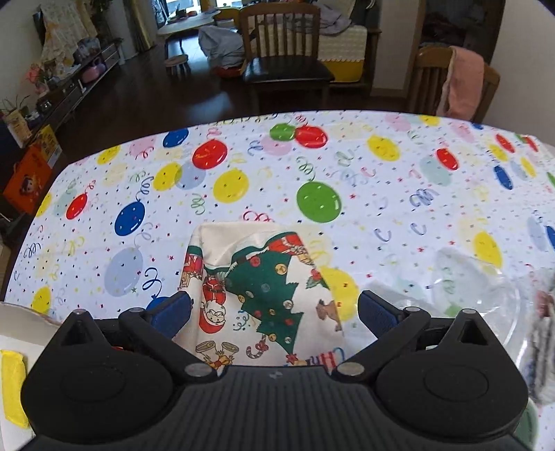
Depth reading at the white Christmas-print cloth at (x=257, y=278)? 169mm.
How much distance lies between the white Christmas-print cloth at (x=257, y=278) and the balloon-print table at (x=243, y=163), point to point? 158mm.
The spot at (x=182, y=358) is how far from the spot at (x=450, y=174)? 332mm.
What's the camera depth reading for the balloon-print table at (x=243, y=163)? 282mm.
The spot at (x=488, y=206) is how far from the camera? 235mm.
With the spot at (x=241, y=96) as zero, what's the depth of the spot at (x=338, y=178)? -1480mm.
